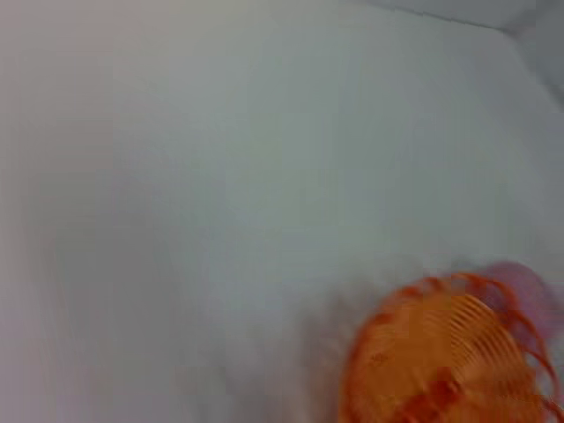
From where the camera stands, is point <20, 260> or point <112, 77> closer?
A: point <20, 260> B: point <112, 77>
A
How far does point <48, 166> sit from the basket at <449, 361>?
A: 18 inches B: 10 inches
B
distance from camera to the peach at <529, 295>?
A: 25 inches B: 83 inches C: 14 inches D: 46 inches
C
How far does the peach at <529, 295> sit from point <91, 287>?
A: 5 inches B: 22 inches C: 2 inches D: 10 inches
D
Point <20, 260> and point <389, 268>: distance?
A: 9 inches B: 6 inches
A
